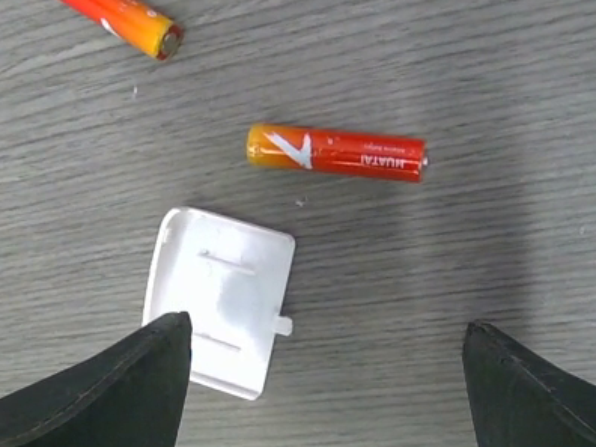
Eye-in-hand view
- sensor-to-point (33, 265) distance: 17.8 cm
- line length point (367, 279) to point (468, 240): 2.7 cm
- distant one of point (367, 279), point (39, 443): point (367, 279)
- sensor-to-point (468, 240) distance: 14.3 cm
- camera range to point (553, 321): 14.0 cm
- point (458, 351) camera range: 14.8 cm
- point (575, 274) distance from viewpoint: 13.7 cm
